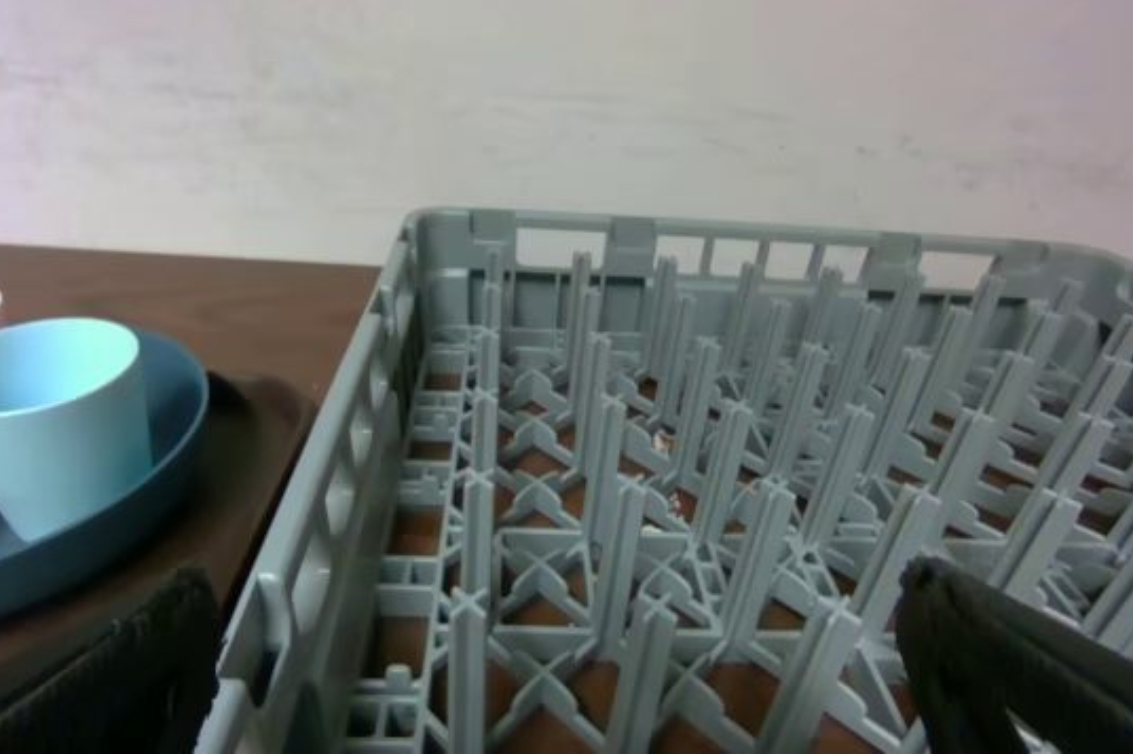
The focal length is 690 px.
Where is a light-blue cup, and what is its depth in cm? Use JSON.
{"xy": [53, 364], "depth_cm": 30.7}
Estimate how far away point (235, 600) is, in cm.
29.5
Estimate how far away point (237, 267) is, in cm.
59.3
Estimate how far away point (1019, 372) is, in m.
0.303
